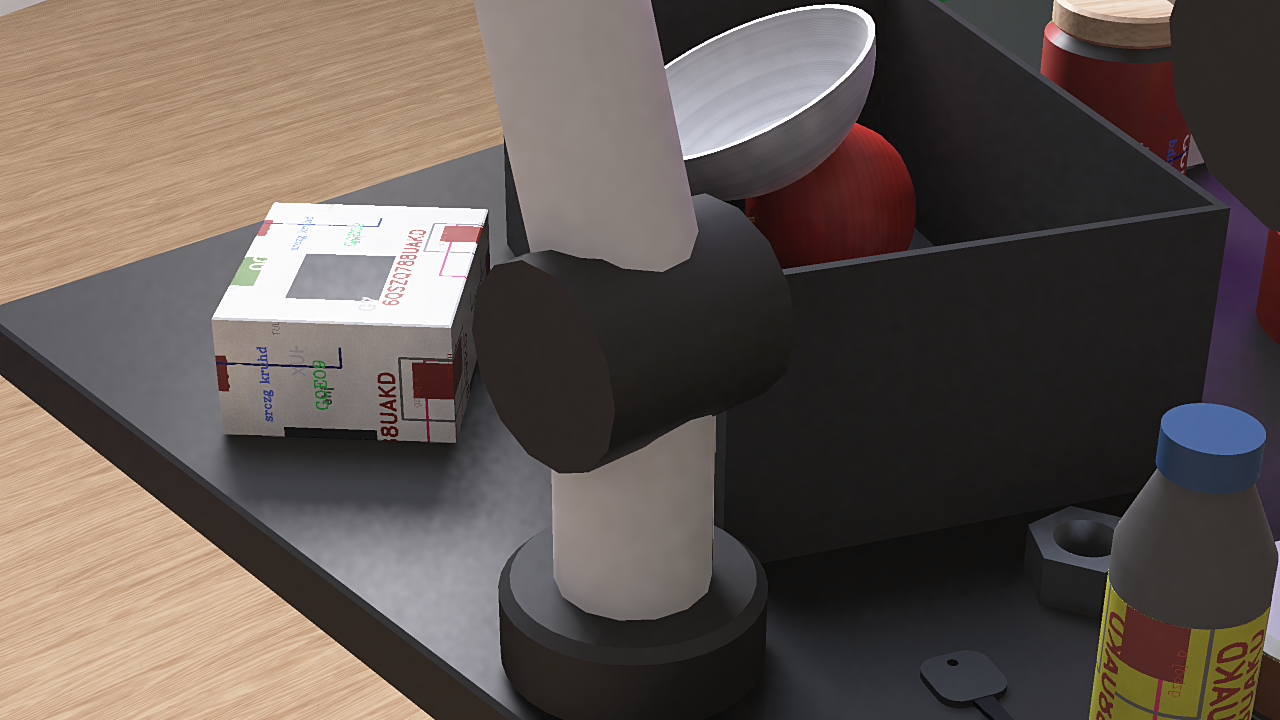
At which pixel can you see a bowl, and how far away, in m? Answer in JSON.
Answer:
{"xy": [765, 91], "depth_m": 0.972}

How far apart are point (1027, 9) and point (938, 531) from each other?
622 millimetres

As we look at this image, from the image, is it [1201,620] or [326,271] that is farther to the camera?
[326,271]

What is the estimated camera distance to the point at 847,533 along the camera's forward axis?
802mm

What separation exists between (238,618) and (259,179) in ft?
3.777

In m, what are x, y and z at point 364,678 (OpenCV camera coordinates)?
(-0.276, 0.319, 2.122)

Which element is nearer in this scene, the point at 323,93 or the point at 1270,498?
the point at 1270,498

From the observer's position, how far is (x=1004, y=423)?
0.803 meters

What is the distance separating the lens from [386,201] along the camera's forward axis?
1085mm

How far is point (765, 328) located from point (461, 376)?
0.239 metres

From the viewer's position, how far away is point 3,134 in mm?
3367

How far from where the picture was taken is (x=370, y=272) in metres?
0.888

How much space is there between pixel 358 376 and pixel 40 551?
5.161 ft

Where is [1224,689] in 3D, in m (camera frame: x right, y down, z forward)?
(0.175, 0.099, 0.635)

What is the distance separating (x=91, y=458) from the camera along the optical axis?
8.184ft

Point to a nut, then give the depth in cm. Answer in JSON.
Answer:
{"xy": [1070, 559], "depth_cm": 76.2}

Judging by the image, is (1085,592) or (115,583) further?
(115,583)

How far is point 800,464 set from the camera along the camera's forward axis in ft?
2.559

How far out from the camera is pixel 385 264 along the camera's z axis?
89.4 centimetres
